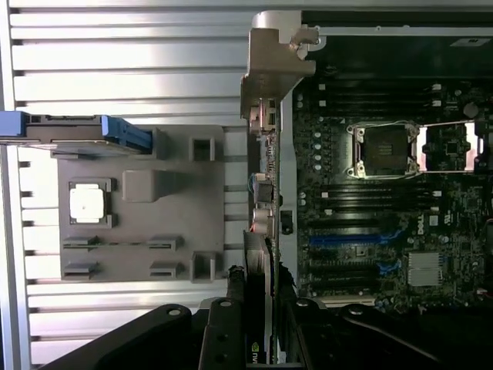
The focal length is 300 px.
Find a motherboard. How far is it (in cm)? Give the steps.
Position in the image: (393, 162)
Endpoints: (392, 80), (392, 311)
Apparent size = 311 − 80 = 231 px
Actual size ≈ 30.6 cm
Distance = focal length × actual size ÷ apparent size = 300 × 30.6 ÷ 231 = 39.7 cm
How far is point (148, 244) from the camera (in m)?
0.382
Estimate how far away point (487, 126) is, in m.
0.401
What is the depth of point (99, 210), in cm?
38.5
